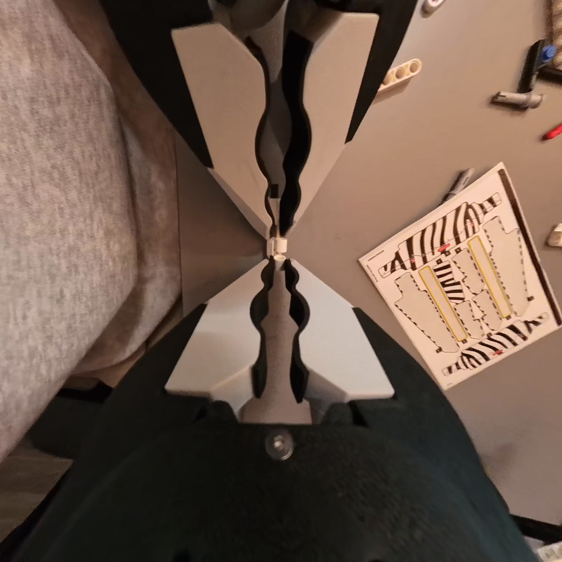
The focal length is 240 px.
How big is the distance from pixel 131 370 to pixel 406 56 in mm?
204

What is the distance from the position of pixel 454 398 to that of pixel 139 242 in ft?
0.964

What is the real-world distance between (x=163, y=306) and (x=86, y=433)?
22.2 centimetres

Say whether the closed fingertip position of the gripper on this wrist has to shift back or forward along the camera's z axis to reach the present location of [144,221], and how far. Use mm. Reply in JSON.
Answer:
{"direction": "forward", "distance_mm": 20}

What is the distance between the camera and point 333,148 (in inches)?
4.19

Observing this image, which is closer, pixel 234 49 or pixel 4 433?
pixel 234 49

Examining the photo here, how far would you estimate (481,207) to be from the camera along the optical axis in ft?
0.512

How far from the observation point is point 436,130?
0.147 meters

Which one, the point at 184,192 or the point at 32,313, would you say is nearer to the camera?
the point at 32,313

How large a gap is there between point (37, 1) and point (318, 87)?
4.81 inches

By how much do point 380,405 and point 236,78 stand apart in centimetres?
10.6

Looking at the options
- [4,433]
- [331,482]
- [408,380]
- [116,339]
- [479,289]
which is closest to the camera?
[331,482]

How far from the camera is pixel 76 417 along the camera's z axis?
28.2 centimetres

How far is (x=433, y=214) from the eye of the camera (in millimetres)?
156

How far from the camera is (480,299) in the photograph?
0.178m

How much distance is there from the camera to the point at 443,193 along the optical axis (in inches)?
6.20

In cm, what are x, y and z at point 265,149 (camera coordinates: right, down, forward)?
(-0.9, -8.3, 14.8)

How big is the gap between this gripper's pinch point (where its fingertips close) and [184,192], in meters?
0.077

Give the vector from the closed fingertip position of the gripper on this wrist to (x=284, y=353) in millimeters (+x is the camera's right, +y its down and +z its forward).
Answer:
(2, 74, 40)

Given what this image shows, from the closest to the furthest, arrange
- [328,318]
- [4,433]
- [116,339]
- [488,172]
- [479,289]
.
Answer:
[328,318] → [4,433] → [488,172] → [479,289] → [116,339]

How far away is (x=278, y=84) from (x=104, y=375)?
312 millimetres

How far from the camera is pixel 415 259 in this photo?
16.8 centimetres

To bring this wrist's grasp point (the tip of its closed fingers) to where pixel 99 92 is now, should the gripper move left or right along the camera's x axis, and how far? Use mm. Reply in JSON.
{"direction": "left", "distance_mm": 91}

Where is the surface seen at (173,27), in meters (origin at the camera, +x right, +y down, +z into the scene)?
(-0.028, -0.067, 0.063)

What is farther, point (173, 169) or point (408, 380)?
point (173, 169)

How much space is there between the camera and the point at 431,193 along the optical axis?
0.157 meters

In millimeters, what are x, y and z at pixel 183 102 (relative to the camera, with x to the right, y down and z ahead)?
(-31, -57, 75)
